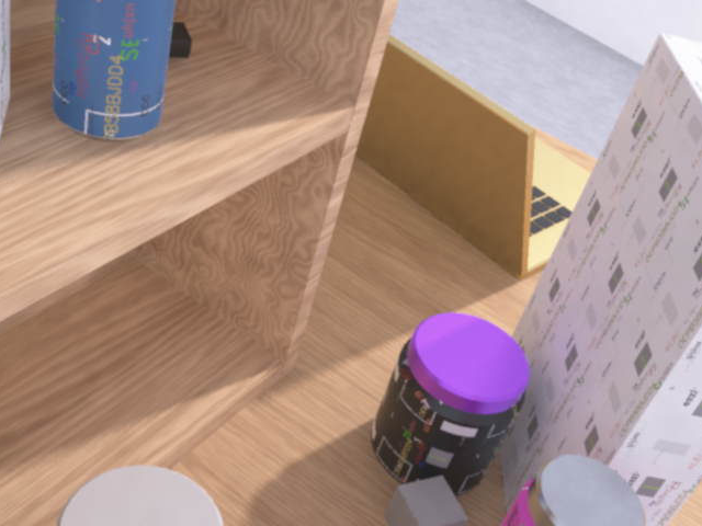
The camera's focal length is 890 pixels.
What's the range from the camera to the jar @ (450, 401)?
545 millimeters

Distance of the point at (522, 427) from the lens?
606 millimeters

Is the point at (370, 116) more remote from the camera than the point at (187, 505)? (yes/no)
Yes

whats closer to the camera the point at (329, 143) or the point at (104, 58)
The point at (104, 58)

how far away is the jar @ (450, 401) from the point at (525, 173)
216 millimeters

